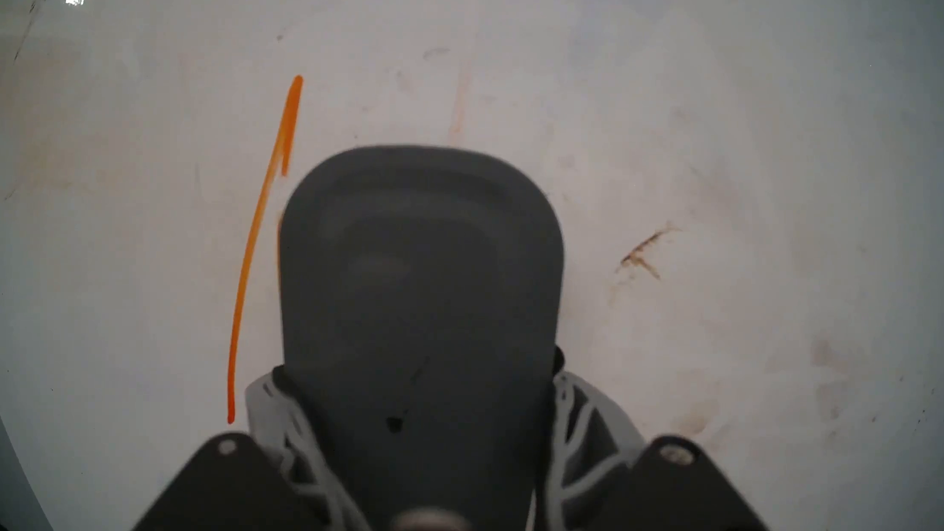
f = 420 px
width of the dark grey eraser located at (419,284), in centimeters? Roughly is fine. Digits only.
6

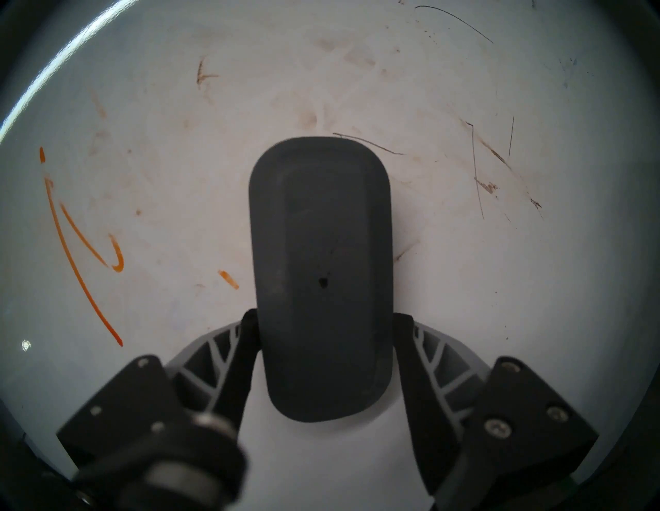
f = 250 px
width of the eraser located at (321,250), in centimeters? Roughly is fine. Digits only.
6

